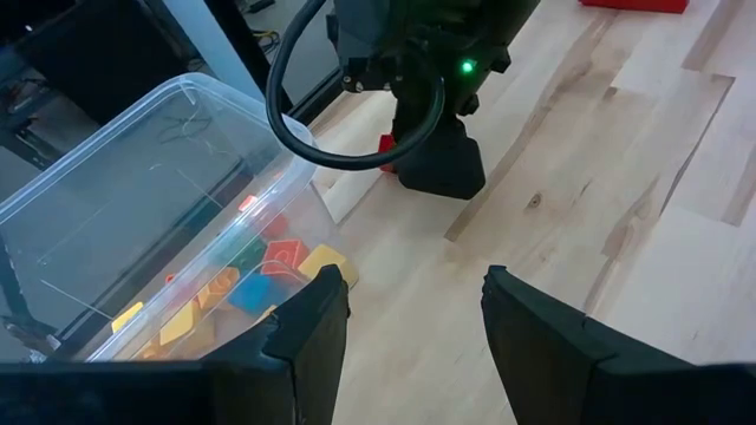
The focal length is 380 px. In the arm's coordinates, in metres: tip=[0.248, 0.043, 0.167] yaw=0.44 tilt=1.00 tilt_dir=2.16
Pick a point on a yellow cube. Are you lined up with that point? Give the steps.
Yellow cube: at (171, 334)
Spot straight below the gripper: (461, 404)
Gap right in the image ≈ -0.150 m
Gap up in the image ≈ 0.024 m
Image right, in the arm's axes = (cos(yaw), sin(yaw)) = (cos(0.44), sin(0.44)) = (0.905, 0.426)
Image up, in the arm's axes = (-sin(yaw), cos(yaw)) = (-0.426, 0.905)
Move = gap right × image right + gap up × image up = -0.150 × (0.905, 0.426) + 0.024 × (-0.426, 0.905) = (-0.146, -0.042) m
New position = tip + move = (0.248, 0.043) + (-0.146, -0.042) = (0.102, 0.001) m
Distance to move = √((-0.146)² + (-0.042)²) = 0.152 m
Lined up (within 0.02 m)? 0.152 ≥ 0.02, so no
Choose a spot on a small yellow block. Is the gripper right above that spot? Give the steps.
Small yellow block: at (324, 255)
Spot straight below the gripper: (461, 404)
Gap right in the image ≈ -0.092 m
Gap up in the image ≈ 0.106 m
Image right, in the arm's axes = (cos(yaw), sin(yaw)) = (cos(0.44), sin(0.44)) = (0.905, 0.426)
Image up, in the arm's axes = (-sin(yaw), cos(yaw)) = (-0.426, 0.905)
Move = gap right × image right + gap up × image up = -0.092 × (0.905, 0.426) + 0.106 × (-0.426, 0.905) = (-0.128, 0.057) m
New position = tip + move = (0.248, 0.043) + (-0.128, 0.057) = (0.120, 0.100) m
Distance to move = √((-0.128)² + 0.057²) = 0.140 m
Lined up (within 0.02 m)? 0.140 ≥ 0.02, so no
